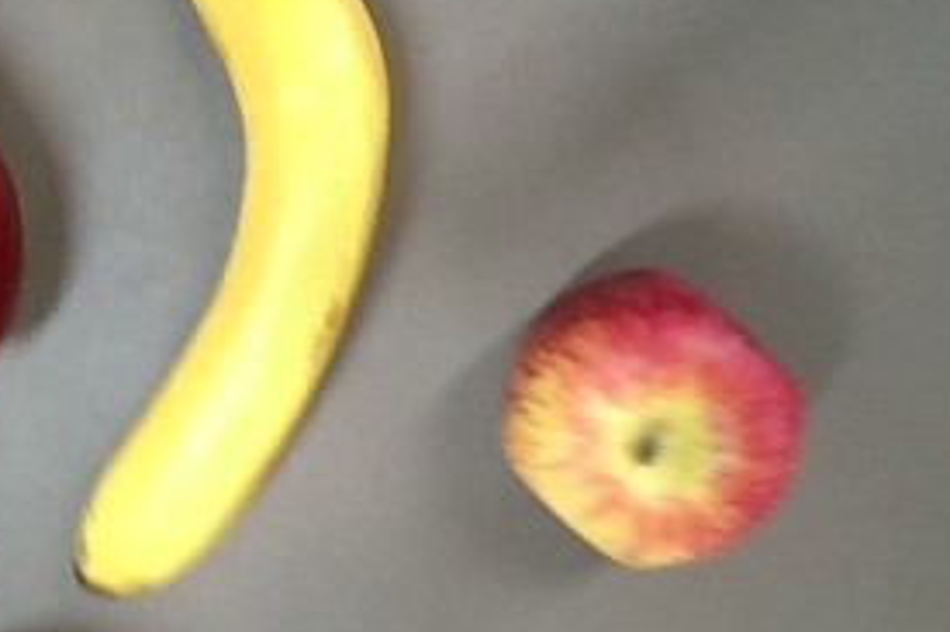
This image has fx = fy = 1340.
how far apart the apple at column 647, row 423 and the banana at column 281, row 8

approx 13.2 cm

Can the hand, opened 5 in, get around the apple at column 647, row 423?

yes

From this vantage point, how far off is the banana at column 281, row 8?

Its depth is about 32.5 cm.

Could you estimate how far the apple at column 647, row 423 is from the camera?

About 30.9 cm from the camera.

